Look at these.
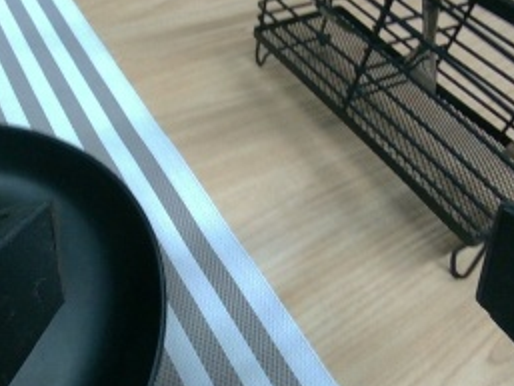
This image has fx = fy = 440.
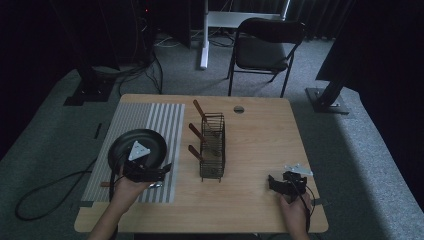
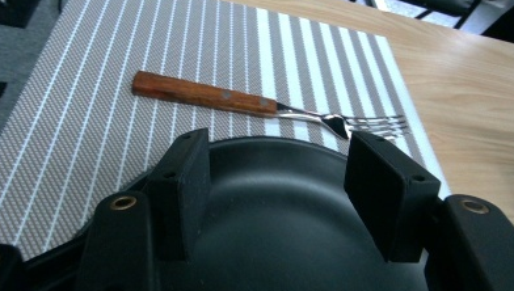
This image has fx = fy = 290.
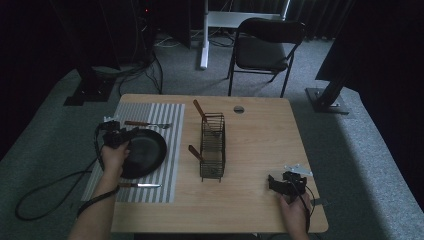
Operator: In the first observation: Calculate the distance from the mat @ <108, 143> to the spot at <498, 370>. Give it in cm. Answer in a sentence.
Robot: The distance separating the mat @ <108, 143> and the spot at <498, 370> is roughly 24.1 cm.
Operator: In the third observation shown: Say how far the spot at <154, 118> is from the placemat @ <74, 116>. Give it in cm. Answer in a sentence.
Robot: The distance separating the spot at <154, 118> and the placemat @ <74, 116> is roughly 4.7 cm.
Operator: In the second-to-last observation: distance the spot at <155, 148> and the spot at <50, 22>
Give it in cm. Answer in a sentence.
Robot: distance from the spot at <155, 148> to the spot at <50, 22> is roughly 112.1 cm
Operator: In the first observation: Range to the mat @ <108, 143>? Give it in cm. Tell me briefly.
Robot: The camera is separated from the mat @ <108, 143> by 26.1 cm.
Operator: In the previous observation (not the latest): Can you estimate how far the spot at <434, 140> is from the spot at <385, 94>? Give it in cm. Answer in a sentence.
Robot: As the crow flies, the spot at <385, 94> to the spot at <434, 140> is 5.9 cm.
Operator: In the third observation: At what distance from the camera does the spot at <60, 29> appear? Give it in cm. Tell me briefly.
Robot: The spot at <60, 29> sits 20.2 cm from the camera.
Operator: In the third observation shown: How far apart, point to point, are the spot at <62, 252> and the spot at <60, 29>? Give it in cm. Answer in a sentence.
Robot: The vector from the spot at <62, 252> to the spot at <60, 29> has a length of 20.3 cm.
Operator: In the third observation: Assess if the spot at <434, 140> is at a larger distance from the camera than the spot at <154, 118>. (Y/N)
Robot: Y
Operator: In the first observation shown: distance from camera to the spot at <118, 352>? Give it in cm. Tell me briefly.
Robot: The depth of the spot at <118, 352> is 17.6 cm.
